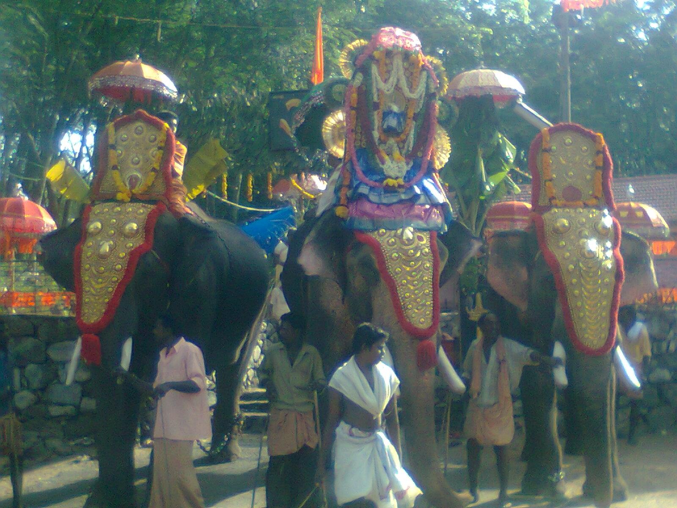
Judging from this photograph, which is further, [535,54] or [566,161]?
[535,54]

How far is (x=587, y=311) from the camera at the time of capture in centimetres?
572

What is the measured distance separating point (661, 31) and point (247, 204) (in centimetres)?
1124

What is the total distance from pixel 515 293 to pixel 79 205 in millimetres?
7622

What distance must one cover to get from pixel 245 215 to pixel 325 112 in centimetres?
1343

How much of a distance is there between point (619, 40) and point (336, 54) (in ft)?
37.8

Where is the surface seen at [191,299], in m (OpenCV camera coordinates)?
(-0.95, 0.29, 5.92)

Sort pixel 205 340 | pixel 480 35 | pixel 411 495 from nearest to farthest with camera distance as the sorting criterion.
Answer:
1. pixel 411 495
2. pixel 205 340
3. pixel 480 35

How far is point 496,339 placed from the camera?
6.54 m

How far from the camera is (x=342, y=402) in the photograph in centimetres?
482

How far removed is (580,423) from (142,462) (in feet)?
13.1

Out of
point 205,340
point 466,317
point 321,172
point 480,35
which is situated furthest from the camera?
point 480,35

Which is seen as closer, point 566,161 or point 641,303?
point 566,161

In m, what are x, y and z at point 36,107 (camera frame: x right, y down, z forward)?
(-4.19, -2.03, 12.73)

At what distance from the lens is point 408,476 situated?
15.9 feet

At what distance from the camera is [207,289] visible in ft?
19.7

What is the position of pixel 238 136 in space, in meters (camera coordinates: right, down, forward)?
(-1.61, -1.89, 14.73)

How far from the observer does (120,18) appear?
1254 cm

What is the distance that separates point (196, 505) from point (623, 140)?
19.2 m

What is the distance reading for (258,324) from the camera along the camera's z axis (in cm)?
838

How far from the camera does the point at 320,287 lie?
6.06m

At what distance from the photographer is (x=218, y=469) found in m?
7.64
